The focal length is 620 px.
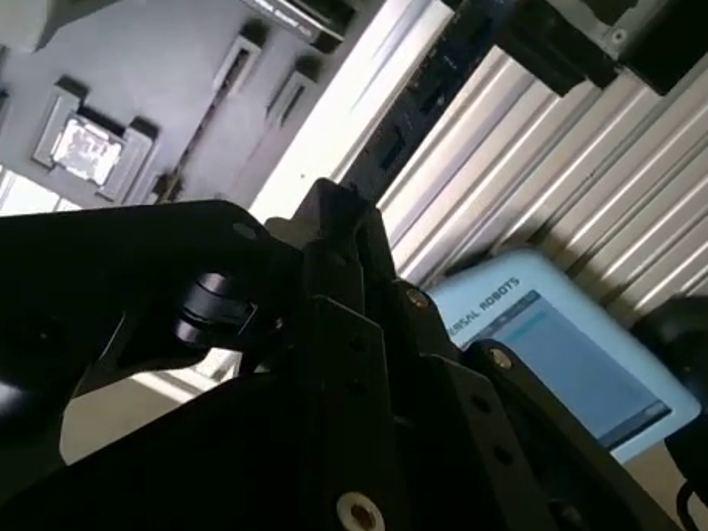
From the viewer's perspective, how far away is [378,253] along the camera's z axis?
0.136 meters

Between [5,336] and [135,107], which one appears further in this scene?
[135,107]

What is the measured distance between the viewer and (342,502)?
0.063m

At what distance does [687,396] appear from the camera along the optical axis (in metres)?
0.455

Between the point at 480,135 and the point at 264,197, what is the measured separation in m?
0.143

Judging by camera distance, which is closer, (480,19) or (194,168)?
(480,19)

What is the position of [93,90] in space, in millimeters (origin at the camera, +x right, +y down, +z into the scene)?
(-155, -104, 353)

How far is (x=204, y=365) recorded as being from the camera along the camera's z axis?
475mm

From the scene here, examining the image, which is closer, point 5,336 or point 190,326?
point 5,336

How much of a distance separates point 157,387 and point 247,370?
0.409 m

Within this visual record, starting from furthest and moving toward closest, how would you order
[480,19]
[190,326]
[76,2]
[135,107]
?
[135,107], [76,2], [480,19], [190,326]

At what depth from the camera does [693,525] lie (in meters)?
1.187

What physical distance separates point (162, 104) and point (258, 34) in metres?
0.072

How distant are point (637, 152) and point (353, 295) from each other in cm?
34.9

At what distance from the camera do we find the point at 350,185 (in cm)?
15.8

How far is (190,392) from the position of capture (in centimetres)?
49.1

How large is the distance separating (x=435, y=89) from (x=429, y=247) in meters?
0.283

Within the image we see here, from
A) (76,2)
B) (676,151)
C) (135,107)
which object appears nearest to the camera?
(76,2)

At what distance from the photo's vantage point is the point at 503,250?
40.5 cm

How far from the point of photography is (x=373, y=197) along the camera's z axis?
0.151 meters

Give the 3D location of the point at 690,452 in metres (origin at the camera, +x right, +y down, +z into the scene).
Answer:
(0.589, 0.328, 1.118)

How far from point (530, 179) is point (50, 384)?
0.373 m

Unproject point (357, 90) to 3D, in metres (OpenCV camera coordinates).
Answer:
(0.002, -0.105, 0.367)
